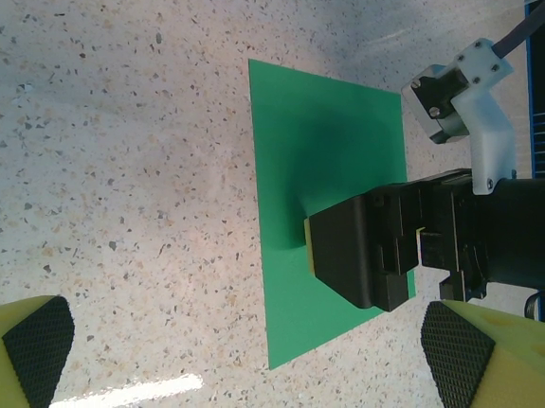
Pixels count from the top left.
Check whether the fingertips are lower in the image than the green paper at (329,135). yes
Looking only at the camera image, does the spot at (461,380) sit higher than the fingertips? no
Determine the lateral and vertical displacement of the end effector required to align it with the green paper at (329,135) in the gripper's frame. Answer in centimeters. right: 6.0, down: 2.3
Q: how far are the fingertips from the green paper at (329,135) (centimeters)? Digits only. 20.4
